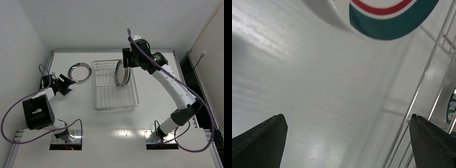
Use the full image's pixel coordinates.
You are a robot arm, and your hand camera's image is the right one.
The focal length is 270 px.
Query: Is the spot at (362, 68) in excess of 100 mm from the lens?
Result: yep
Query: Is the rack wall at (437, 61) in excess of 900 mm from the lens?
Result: nope
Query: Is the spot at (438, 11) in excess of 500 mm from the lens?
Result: nope
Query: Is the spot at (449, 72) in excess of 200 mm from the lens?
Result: yep
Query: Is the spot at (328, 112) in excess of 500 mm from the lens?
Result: nope
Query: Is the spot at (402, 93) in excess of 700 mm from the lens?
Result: nope
